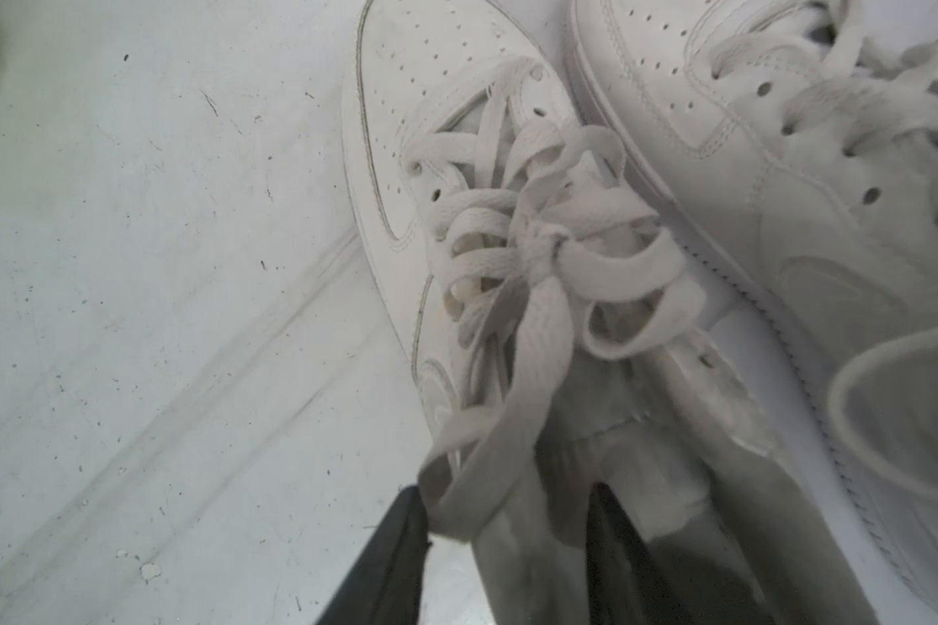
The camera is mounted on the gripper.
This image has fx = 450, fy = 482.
Question: How much more forward travel do the fingers need to be level with the white shoe near (425, 83)? A rough figure will do. Write numbers in words.
Answer: Four inches.

Question: Left or right: where is the white shoe near (425, 83) relative to the jaws?
Answer: Left.

Question: End effector frame, image vertical: up or down toward the white shoe near (425, 83)?
Answer: Up.

